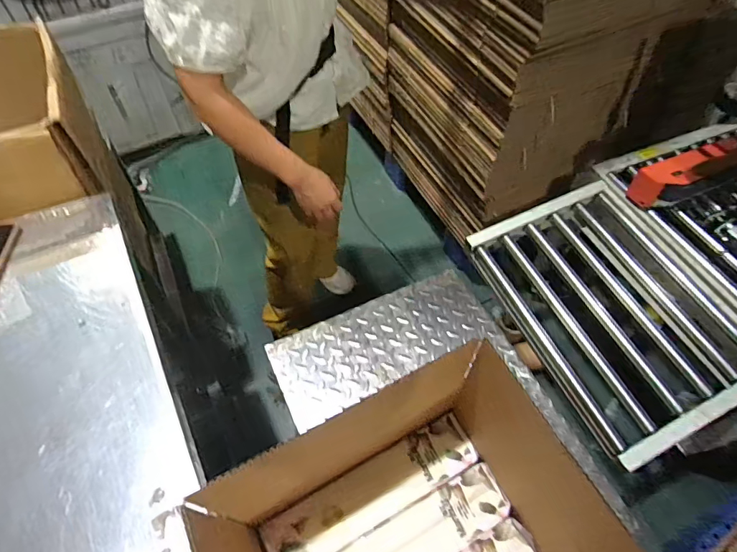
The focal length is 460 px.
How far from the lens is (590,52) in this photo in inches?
39.52

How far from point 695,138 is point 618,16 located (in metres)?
0.47

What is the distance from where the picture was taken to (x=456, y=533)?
673mm

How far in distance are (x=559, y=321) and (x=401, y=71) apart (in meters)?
0.91

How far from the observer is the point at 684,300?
3.261ft

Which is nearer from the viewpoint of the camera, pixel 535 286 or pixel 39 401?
pixel 39 401

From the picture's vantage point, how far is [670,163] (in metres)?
1.15

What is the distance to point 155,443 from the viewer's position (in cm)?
57.7

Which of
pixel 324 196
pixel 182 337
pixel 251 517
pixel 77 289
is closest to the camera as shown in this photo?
pixel 251 517

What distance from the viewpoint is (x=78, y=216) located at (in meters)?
0.77

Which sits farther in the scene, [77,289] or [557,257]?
[557,257]

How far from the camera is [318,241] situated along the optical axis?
1501mm

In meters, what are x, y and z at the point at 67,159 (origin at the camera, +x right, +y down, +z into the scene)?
(-0.478, -0.187, 0.766)

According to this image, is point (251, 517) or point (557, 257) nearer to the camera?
point (251, 517)

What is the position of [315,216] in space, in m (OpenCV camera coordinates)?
(-0.103, -0.119, 0.926)

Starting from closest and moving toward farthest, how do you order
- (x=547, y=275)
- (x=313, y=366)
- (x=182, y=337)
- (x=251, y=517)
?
(x=251, y=517), (x=313, y=366), (x=547, y=275), (x=182, y=337)

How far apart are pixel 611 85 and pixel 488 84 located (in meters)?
0.33

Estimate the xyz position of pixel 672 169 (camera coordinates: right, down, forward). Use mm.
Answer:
(777, -272, 1109)

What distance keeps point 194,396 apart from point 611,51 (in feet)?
4.48

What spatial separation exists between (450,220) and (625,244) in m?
0.58

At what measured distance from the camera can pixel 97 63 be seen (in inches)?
63.38

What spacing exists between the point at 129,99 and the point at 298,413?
4.603 feet

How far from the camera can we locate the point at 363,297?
1616mm
